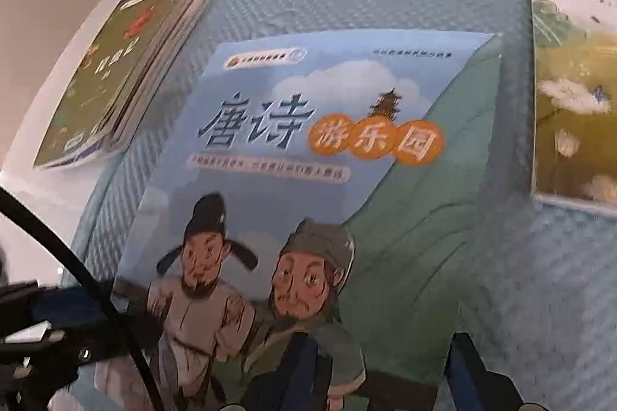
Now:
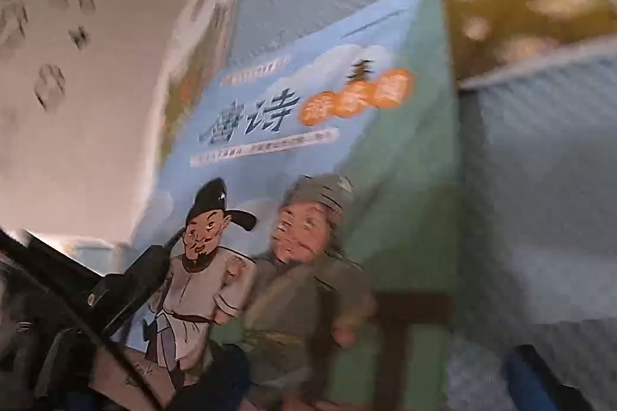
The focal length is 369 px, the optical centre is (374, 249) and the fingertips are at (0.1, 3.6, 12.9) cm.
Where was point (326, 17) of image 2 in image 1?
[356, 19]
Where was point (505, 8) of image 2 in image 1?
[598, 139]
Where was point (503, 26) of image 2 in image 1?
[592, 156]
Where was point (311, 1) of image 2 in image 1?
out of view
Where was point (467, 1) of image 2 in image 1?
[562, 110]
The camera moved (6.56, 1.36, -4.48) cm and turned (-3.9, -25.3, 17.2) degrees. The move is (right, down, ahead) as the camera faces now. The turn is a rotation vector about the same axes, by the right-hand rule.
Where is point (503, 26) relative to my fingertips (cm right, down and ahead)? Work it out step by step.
Match in image 1: (592, 156)
Lens distortion: noticeable, but triangulation still works here
Without the rotation = (592, 156) rotated by (3.9, 25.3, -17.2) degrees = (854, -53)
Parallax in x = 854 - 503 = 351 px
Pixels from centre = 854 - 374 = 480 px
Depth = (focal length * move right - pixels from centre * move ahead) / parallax = (369 * 6.56 - 480 * (-4.48)) / 351 = (2420.64 - (-2150.4)) / 351 = 4571.04 / 351 = 13.0 cm
Right of the camera ≈ 5.6 cm
Down from the camera ≈ -9.6 cm
From the fingertips = (right, down, depth) - fingertips = (5.6, -9.6, 13.0) - (0.1, 3.6, 12.9) = (5.5, -13.2, 0.1) cm
Would the fingertips close on that exact spot? no
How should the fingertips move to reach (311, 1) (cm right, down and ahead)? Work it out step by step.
Match in image 1: out of view, so can't triangulate
Depth ≈ 22.2 cm
Right of the camera ≈ -4.6 cm
Down from the camera ≈ -18.1 cm
From the fingertips = (right, down, depth) - fingertips = (-4.6, -18.1, 22.2) - (0.1, 3.6, 12.9) = (-4.7, -21.7, 9.3) cm
Would the fingertips close on that exact spot? no
